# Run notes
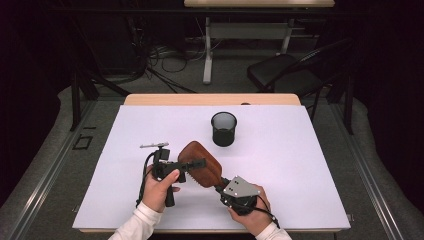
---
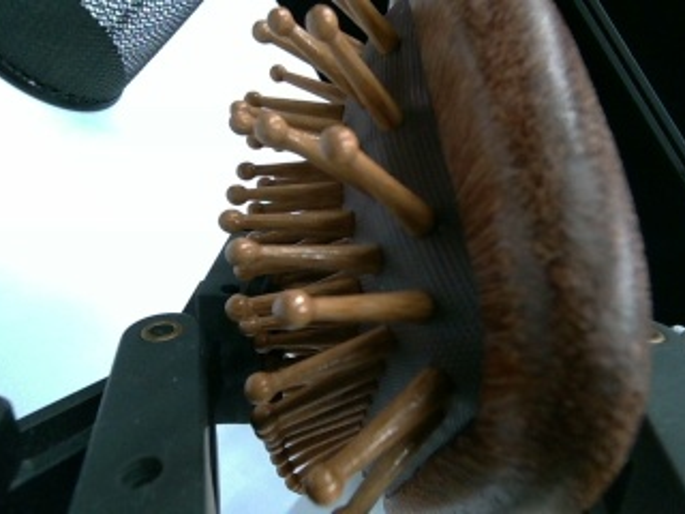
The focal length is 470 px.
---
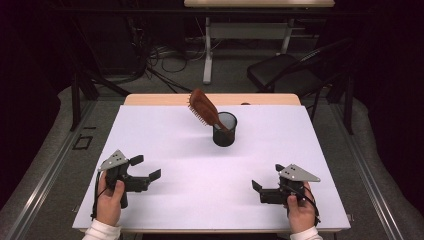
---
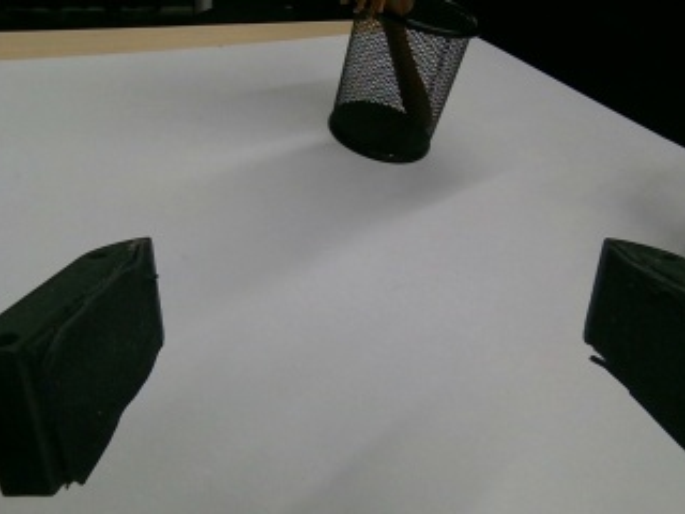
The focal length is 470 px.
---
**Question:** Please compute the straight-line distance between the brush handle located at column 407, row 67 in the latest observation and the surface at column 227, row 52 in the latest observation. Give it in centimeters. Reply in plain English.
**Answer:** From the brush handle located at column 407, row 67 in the latest observation to the surface at column 227, row 52 in the latest observation it is 20.1 centimetres.

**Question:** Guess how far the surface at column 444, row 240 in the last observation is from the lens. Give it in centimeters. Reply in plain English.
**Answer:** Measured from the camera, the surface at column 444, row 240 in the last observation is 29.2 centimetres away.

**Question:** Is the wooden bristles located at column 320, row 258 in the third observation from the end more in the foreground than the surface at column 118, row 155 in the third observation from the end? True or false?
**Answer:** true

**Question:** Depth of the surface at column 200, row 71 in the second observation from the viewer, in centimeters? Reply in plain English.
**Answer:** The surface at column 200, row 71 in the second observation has a depth from the camera of 33.9 centimetres.

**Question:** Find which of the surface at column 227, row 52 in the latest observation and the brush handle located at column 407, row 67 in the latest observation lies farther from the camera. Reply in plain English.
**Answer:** Checking the surface at column 227, row 52 in the latest observation against the brush handle located at column 407, row 67 in the latest observation, the farther from the camera turns out to be the surface at column 227, row 52 in the latest observation.

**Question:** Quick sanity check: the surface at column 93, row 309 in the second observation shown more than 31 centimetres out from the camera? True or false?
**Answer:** false

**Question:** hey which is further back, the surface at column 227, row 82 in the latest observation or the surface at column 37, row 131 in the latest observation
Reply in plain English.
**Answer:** Checking the surface at column 227, row 82 in the latest observation against the surface at column 37, row 131 in the latest observation, the farther from the camera turns out to be the surface at column 227, row 82 in the latest observation.

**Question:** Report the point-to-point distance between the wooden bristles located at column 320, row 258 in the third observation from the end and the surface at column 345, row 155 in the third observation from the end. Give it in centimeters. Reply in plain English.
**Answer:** A straight line from the wooden bristles located at column 320, row 258 in the third observation from the end to the surface at column 345, row 155 in the third observation from the end would be 2.1 centimetres long.

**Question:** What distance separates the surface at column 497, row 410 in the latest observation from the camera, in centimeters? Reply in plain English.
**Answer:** The surface at column 497, row 410 in the latest observation appears at a camera distance of 21.1 centimetres.

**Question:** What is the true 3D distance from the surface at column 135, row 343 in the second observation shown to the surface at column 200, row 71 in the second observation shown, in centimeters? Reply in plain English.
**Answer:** A string stretched from the surface at column 135, row 343 in the second observation shown to the surface at column 200, row 71 in the second observation shown would measure 31.1 centimetres.

